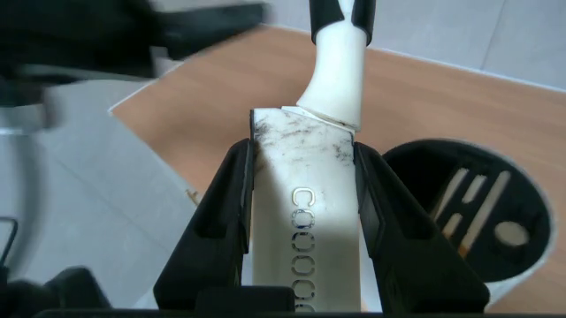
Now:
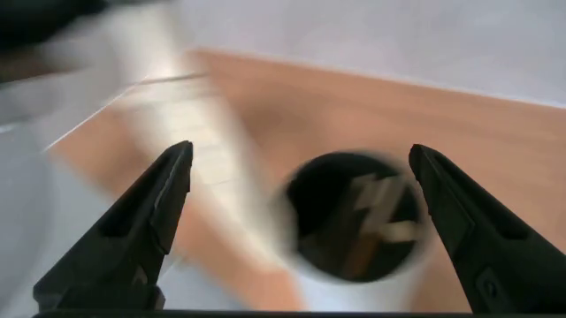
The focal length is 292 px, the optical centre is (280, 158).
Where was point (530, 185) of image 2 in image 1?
out of view
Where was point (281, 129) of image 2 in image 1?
hidden
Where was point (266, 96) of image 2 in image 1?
hidden
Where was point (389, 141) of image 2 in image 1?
[473, 135]
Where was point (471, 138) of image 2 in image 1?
out of view
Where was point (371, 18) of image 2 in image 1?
out of view
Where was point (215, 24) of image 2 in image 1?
out of view
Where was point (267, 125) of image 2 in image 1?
hidden
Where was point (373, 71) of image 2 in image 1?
[461, 57]
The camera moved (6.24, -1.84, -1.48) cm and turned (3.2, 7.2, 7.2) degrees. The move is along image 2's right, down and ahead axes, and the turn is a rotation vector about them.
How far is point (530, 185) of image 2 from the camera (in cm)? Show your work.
Match in image 1: out of view, so can't triangulate
Estimated depth: about 49.2 cm
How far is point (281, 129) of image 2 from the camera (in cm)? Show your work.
Match in image 1: hidden, so can't triangulate
Estimated depth: about 72.5 cm
